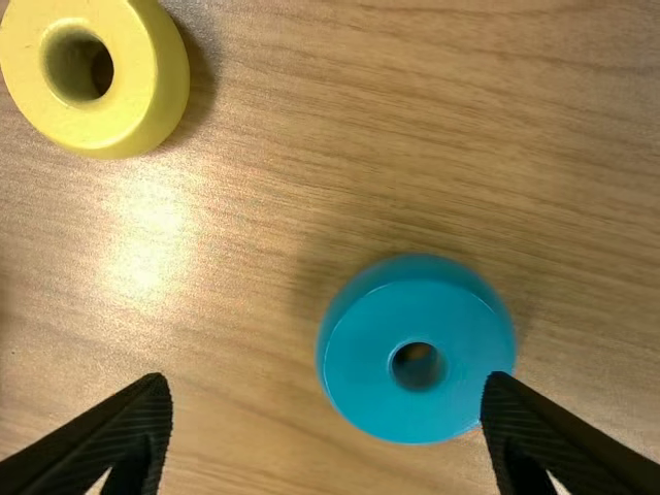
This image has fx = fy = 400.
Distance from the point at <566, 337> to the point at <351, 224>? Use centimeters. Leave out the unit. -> 8.3
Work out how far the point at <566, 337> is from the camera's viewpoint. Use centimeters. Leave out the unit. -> 13.5
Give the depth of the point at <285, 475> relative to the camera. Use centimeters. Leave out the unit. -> 15.9
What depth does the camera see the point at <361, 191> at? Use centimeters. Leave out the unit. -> 12.7
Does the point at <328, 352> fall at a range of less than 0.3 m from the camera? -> yep
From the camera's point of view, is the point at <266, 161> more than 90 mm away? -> yep
